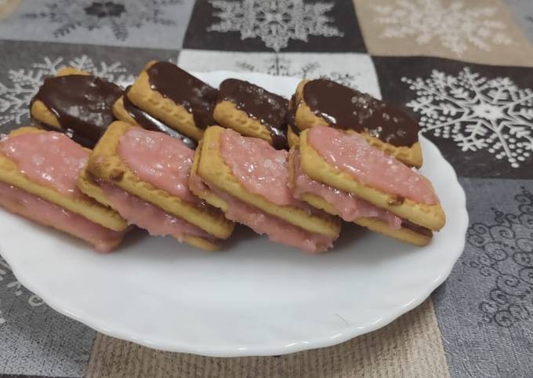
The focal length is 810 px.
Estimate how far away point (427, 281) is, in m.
0.30
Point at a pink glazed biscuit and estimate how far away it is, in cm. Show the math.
Location: (257, 190)
Endpoints: (201, 145), (329, 247)
Apparent span = √((329 − 201)² + (247 − 145)²) = 164 px
True span ≈ 6.1 cm
Depth = focal length × true span / apparent span = 810 × 6.1 / 164 = 30.1 cm
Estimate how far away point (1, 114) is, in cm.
39.5
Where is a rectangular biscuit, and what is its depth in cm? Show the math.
Location: (147, 191)
Endpoints: (96, 147), (227, 237)
Apparent span = √((227 − 96)² + (237 − 147)²) = 159 px
True span ≈ 6.0 cm
Depth = focal length × true span / apparent span = 810 × 6.0 / 159 = 30.6 cm
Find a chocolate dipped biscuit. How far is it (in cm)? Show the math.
Location: (358, 117)
Endpoints: (297, 92), (419, 143)
Apparent span = √((419 − 297)² + (143 − 92)²) = 132 px
True span ≈ 5.3 cm
Depth = focal length × true span / apparent span = 810 × 5.3 / 132 = 32.5 cm
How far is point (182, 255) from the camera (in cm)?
31.7
